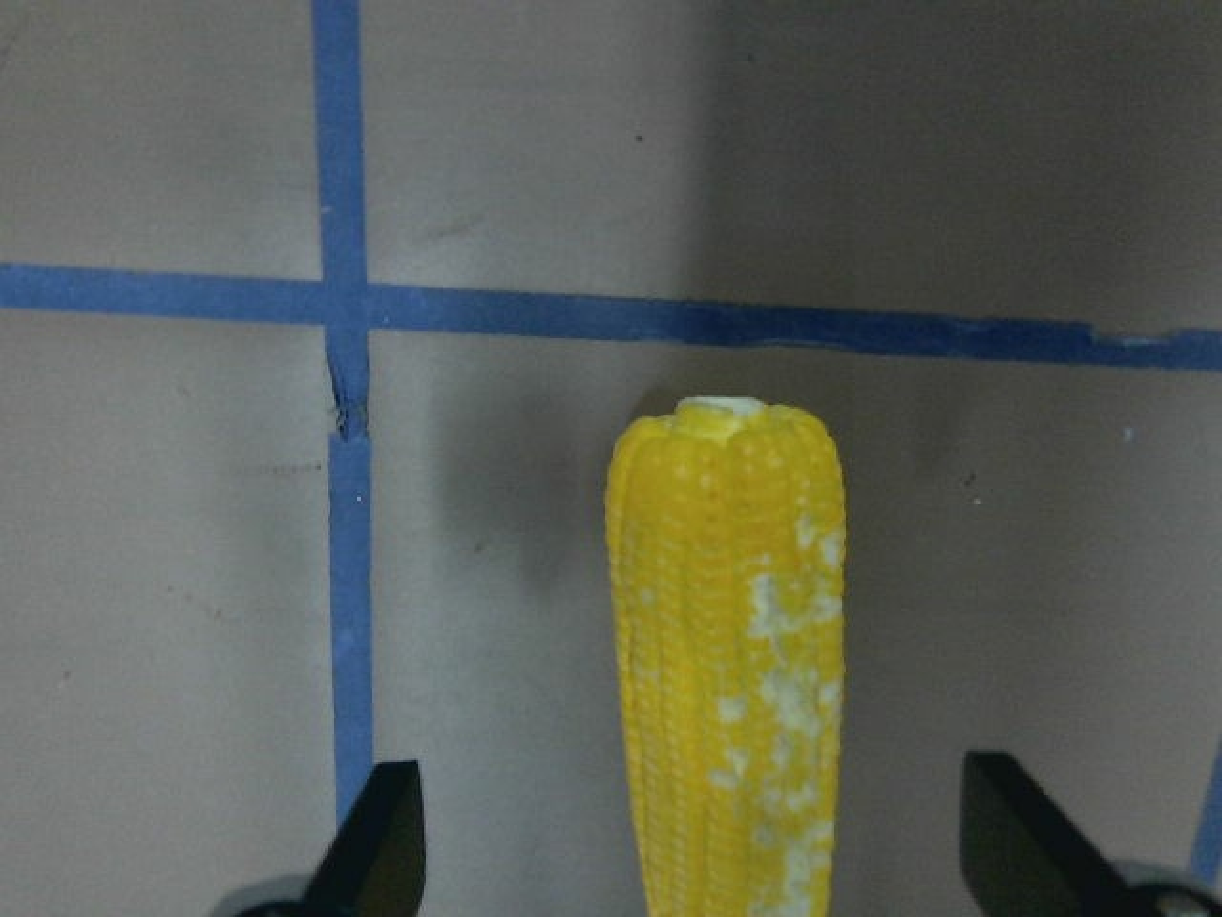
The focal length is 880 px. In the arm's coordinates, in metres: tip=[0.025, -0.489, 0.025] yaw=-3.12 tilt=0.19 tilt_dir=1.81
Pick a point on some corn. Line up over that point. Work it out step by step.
Corn: at (722, 488)
Going straight down, the gripper lands at: (676, 734)
Offset right in the picture ≈ 0.007 m
Offset up in the picture ≈ 0.051 m
Picture right, in the arm's axes = (cos(yaw), sin(yaw)) = (cos(-3.12), sin(-3.12)) = (-1.000, -0.022)
Picture up, in the arm's axes = (-sin(yaw), cos(yaw)) = (0.022, -1.000)
Move = offset right * picture right + offset up * picture up = 0.007 * (-1.000, -0.022) + 0.051 * (0.022, -1.000) = (-0.006, -0.051) m
Goal = tip + move = (0.025, -0.489) + (-0.006, -0.051) = (0.019, -0.540) m
Distance to move = sqrt((-0.006)^2 + (-0.051)^2) = 0.051 m
Lined up before the move (within 0.02 m)? 0.051 >= 0.02, so no
